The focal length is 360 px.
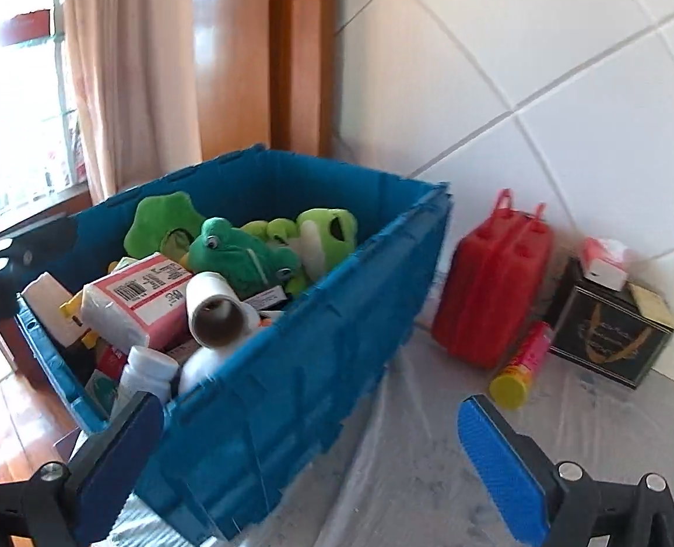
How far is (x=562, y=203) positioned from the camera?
2.120 ft

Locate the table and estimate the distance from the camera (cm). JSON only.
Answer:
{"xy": [425, 540], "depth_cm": 35.3}

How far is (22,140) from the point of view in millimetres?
1024

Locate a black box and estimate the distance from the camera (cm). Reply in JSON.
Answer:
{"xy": [606, 336], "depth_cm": 55.8}

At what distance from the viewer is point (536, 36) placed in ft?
1.699

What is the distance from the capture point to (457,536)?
355 mm

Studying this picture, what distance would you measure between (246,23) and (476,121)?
584 millimetres

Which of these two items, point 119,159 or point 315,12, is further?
point 119,159

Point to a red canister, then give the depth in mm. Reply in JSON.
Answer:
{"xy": [490, 289], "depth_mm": 513}

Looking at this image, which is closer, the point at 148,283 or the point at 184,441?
the point at 184,441

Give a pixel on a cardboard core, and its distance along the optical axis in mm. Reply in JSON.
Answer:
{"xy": [216, 307], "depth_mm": 268}

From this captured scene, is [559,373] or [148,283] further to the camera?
[559,373]

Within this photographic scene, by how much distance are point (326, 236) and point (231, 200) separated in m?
0.225

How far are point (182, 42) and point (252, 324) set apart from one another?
1.327 meters

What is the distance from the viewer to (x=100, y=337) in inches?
11.63

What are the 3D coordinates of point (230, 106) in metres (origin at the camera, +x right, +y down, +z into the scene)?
(-0.273, -0.447, 0.850)

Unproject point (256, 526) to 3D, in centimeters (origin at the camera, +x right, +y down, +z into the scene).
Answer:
(-9.5, 31.6, 35.9)

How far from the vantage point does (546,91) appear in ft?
1.853

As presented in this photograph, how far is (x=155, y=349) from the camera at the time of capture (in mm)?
285

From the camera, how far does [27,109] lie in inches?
38.55

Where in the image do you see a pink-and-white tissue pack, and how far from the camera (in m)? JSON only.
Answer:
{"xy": [134, 301], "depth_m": 0.284}

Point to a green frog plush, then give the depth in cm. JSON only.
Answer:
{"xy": [245, 254], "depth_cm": 42.5}

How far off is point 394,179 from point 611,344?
545 millimetres
